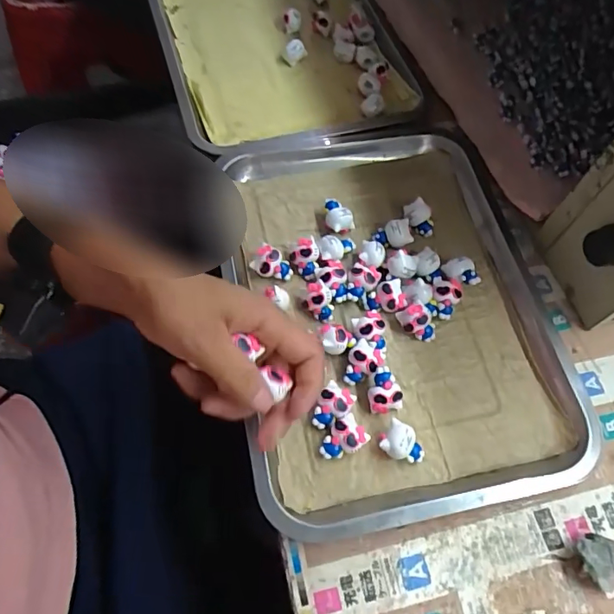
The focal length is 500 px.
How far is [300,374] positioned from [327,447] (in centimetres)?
8.1

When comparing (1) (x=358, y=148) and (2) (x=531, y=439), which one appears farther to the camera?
(1) (x=358, y=148)

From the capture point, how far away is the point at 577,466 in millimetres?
357

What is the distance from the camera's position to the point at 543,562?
348 mm

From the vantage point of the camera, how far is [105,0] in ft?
3.106

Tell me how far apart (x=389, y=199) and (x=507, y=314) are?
0.155 m

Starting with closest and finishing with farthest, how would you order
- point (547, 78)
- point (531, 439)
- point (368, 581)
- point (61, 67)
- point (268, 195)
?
point (368, 581), point (531, 439), point (268, 195), point (547, 78), point (61, 67)

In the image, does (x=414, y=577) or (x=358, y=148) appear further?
(x=358, y=148)

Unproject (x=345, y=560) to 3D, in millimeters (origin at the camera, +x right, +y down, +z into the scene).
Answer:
(26, 174, 340)

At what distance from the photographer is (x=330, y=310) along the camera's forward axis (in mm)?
412

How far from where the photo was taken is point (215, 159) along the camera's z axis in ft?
1.575

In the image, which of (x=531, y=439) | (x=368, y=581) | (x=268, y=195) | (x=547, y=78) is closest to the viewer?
(x=368, y=581)

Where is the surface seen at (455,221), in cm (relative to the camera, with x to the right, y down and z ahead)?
(14.3, -8.2, 47.7)

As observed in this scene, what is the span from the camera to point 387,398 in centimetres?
37.2

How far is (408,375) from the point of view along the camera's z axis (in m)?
0.400

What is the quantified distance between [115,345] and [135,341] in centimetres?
2.1

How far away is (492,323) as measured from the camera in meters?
0.426

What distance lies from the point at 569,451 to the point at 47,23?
1182 millimetres

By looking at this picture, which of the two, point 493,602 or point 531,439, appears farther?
point 531,439

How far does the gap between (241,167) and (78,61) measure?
0.845 meters

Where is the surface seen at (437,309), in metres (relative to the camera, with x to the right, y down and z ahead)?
(0.110, 0.002, 0.419)

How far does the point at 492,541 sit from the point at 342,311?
205 mm

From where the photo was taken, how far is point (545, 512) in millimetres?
363
